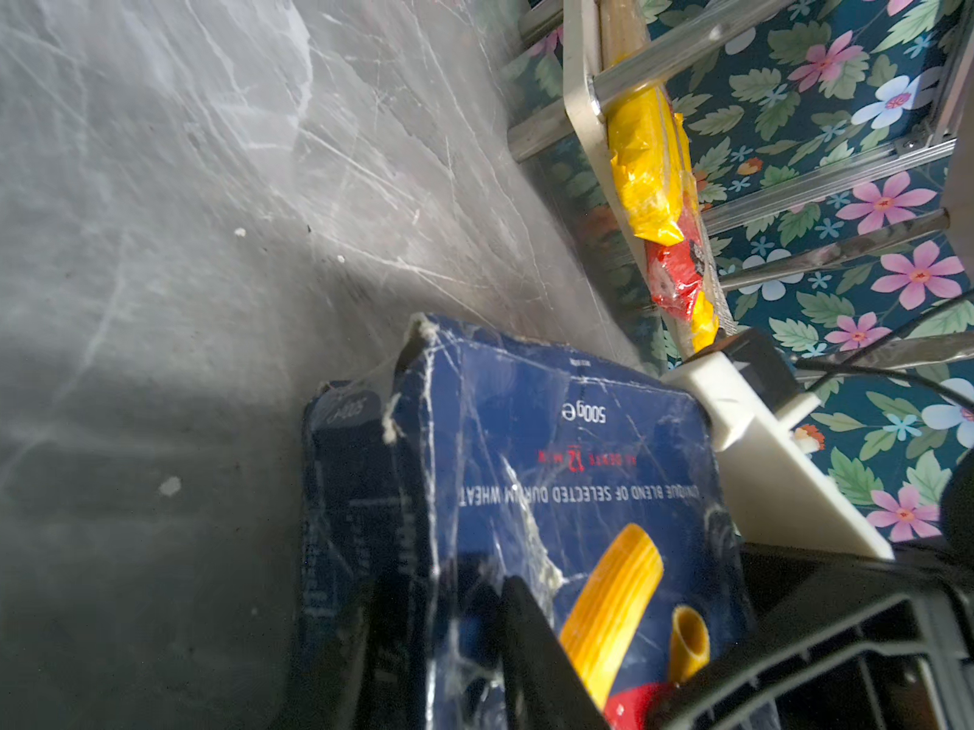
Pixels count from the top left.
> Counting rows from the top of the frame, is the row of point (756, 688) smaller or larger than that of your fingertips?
The row number is larger for point (756, 688).
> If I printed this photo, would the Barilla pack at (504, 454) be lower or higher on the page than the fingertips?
In the photo, the Barilla pack at (504, 454) appears higher than the fingertips.
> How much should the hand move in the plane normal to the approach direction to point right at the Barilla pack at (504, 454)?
It's 1.3cm right and 2.9cm up.
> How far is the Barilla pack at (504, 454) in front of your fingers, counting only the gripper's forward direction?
About 1.3cm along the axis.
